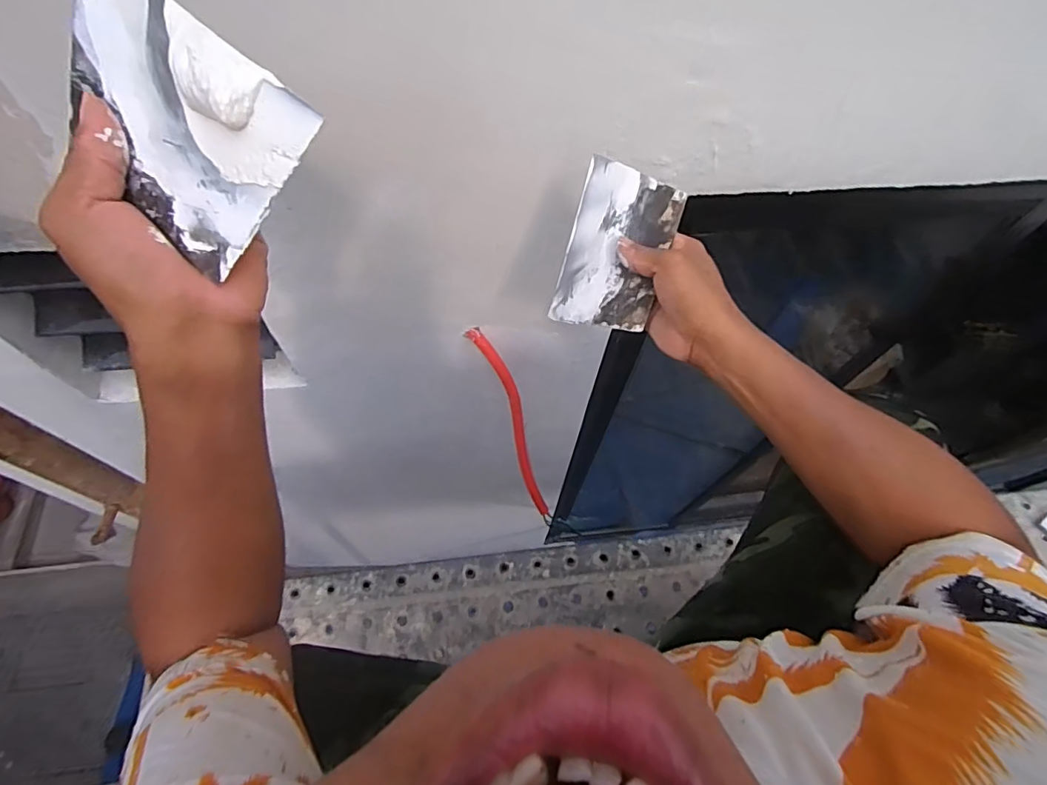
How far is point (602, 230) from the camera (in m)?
0.45
